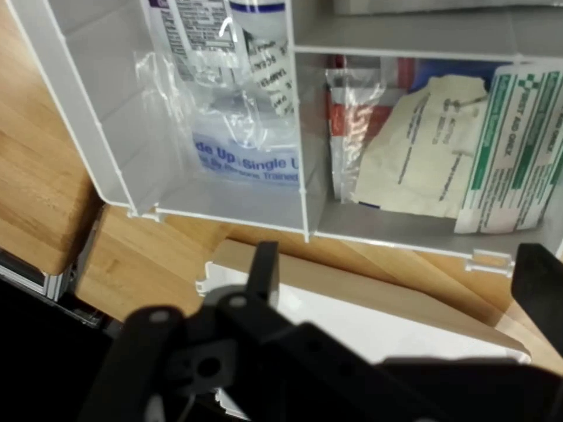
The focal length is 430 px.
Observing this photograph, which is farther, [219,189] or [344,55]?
[219,189]

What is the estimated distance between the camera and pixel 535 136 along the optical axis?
15.8 cm

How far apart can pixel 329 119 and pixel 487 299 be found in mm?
157

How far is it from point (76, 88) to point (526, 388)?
21.5 centimetres

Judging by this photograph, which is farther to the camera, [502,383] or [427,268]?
[427,268]

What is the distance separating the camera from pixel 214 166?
0.237 meters

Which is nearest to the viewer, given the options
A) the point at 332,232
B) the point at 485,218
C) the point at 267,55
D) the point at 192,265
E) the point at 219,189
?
the point at 267,55

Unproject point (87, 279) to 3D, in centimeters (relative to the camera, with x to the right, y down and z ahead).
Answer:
(-17.1, 6.1, 39.7)

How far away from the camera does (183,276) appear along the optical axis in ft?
1.138

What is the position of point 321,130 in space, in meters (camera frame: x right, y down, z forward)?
(0.017, -0.035, 0.187)

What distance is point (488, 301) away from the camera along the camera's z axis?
259mm

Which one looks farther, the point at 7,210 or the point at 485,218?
the point at 7,210

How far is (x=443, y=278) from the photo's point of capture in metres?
0.259

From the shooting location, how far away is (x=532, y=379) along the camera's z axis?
0.279ft

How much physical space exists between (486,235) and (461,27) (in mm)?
98

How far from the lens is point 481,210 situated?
18.5 cm

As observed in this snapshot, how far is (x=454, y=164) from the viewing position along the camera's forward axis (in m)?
0.169

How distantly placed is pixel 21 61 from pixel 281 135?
16.0 centimetres

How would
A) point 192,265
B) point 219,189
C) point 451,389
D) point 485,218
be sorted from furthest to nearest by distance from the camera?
point 192,265, point 219,189, point 485,218, point 451,389

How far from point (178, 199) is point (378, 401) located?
0.188m

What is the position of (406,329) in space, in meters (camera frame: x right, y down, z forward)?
(0.088, 0.083, 0.297)

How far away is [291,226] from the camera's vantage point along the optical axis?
215mm
